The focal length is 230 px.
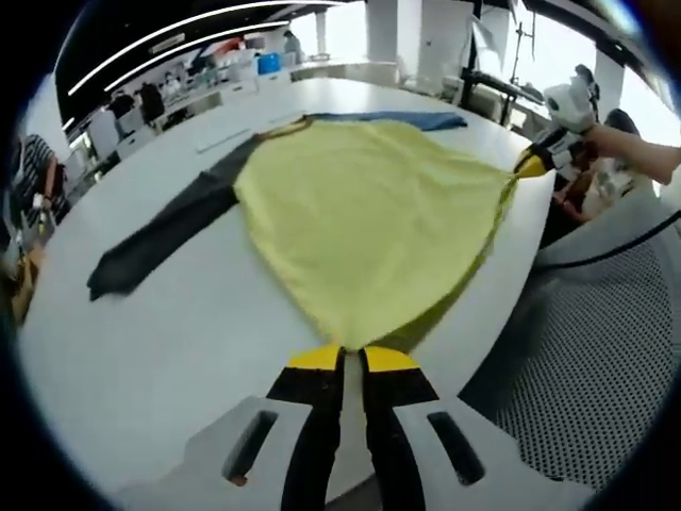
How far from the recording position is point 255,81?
166.1cm

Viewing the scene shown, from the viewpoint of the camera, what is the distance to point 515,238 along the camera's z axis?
20.7 cm

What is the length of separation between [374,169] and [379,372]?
254mm

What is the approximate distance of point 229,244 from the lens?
0.208 metres

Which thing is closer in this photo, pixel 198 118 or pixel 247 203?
pixel 247 203

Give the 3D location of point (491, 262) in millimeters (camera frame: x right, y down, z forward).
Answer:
(137, 11, 188)

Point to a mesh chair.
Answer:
(580, 363)

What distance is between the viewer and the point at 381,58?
9.717 ft

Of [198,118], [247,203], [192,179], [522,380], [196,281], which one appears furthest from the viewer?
[198,118]

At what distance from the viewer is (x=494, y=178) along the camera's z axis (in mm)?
281

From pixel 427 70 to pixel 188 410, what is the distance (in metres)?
5.075

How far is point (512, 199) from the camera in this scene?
25.2 cm

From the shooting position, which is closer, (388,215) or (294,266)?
(294,266)

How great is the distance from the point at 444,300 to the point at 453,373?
0.194 ft

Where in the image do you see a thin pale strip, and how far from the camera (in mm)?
(225, 139), 406 mm

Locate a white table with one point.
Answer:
(160, 341)

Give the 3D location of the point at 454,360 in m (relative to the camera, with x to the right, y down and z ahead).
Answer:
(0.075, 0.079, 0.136)

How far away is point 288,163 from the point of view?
298 millimetres

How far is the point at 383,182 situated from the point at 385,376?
22.8 centimetres

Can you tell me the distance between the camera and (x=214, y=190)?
0.872 ft
